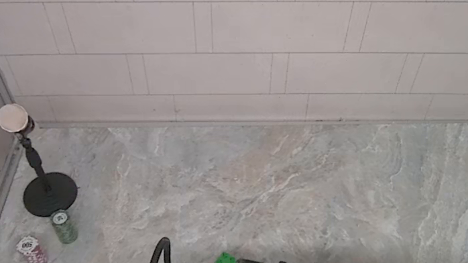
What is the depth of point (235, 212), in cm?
104.8
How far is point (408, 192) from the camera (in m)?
1.083
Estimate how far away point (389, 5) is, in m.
1.009
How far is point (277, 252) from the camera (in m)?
0.989
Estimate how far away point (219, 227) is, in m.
1.023
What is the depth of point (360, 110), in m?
1.225
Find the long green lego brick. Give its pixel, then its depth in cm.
(224, 261), 87.1 cm
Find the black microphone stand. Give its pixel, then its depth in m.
(53, 194), 1.060 m
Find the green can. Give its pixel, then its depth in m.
(67, 229), 0.964 m
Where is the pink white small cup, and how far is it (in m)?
(35, 257), 0.924 m
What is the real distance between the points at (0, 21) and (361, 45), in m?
0.772
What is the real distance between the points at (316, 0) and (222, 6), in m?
0.190
